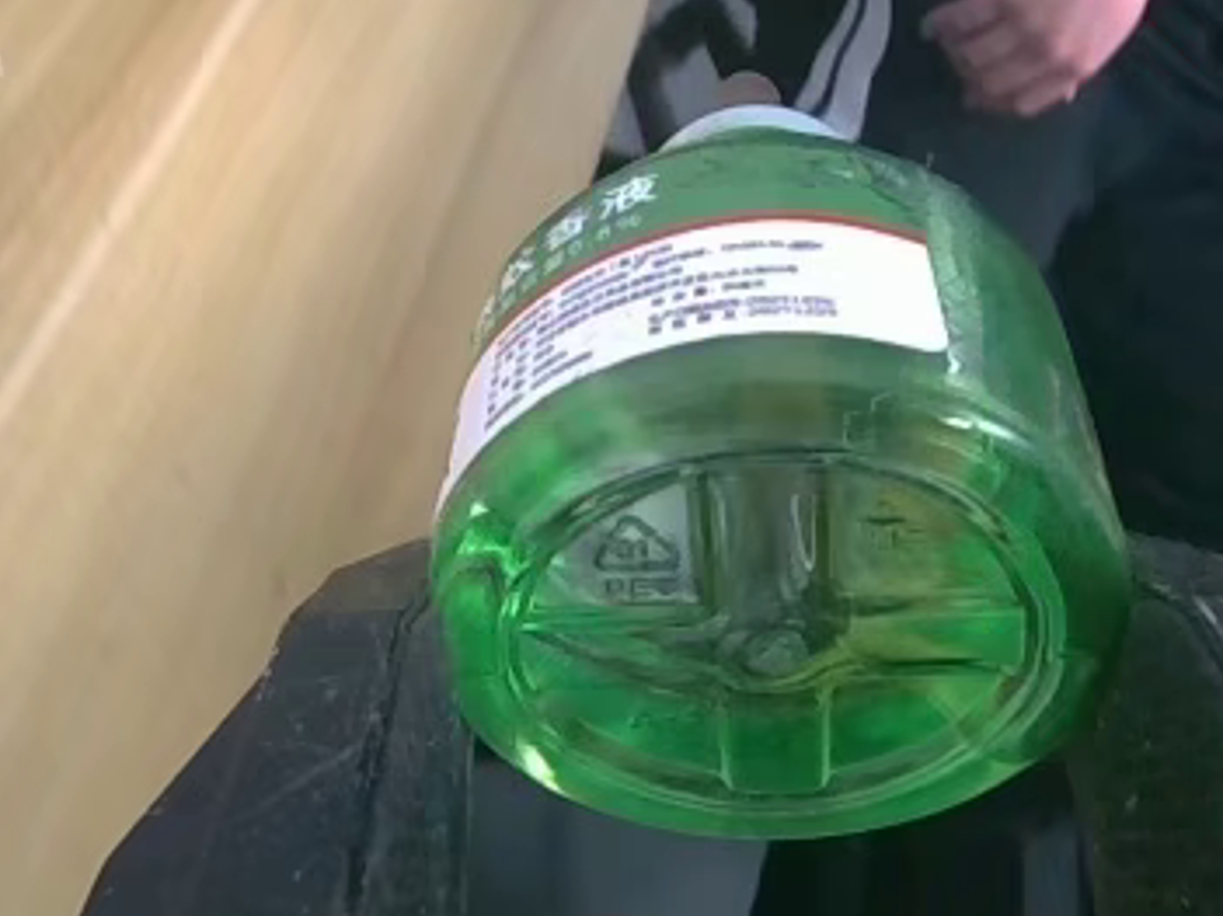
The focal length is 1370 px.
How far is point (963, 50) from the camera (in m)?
0.80
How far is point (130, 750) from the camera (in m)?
0.25
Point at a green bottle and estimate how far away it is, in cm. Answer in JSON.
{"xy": [782, 555], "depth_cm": 8.5}
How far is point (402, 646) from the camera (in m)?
0.08
